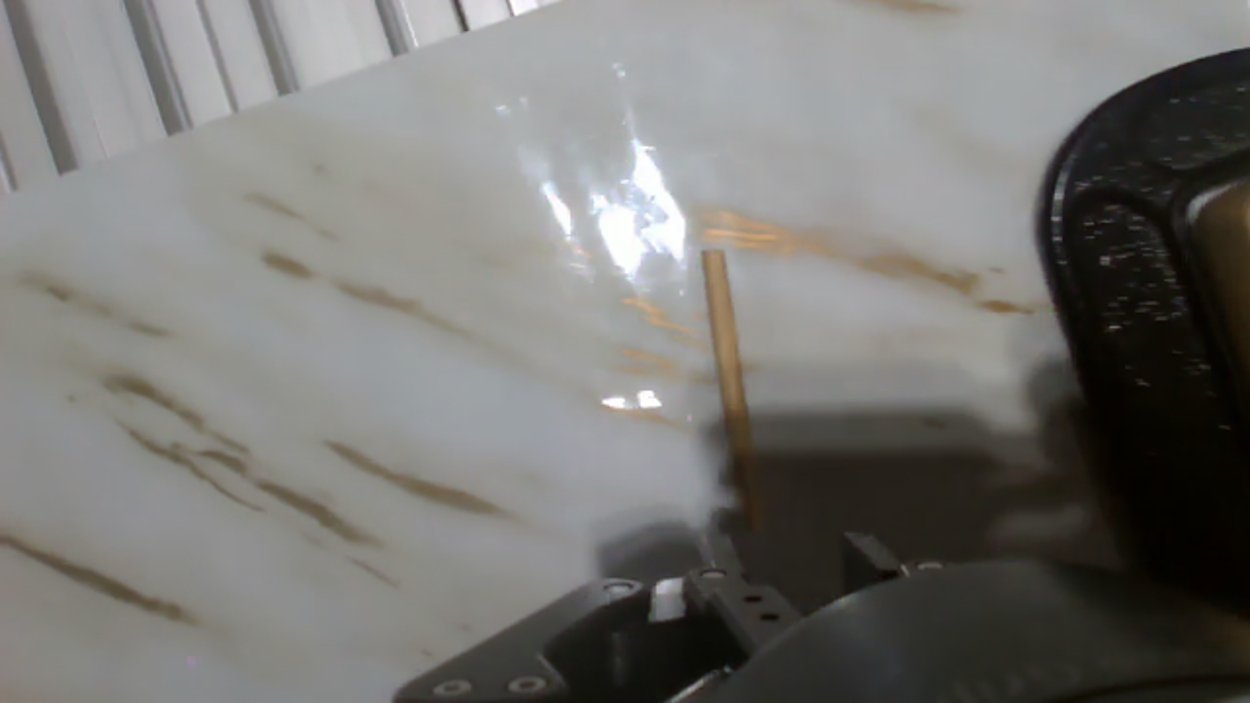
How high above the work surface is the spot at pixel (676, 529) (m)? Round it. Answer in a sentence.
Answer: Its height is 0.00 metres.
